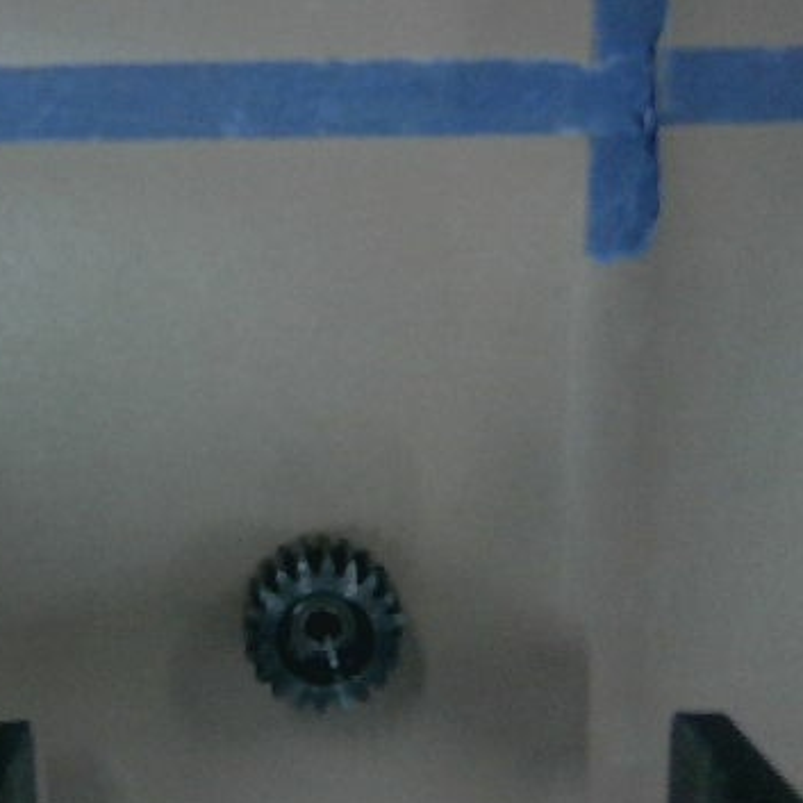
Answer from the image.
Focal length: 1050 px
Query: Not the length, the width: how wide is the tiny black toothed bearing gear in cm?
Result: 2.2 centimeters
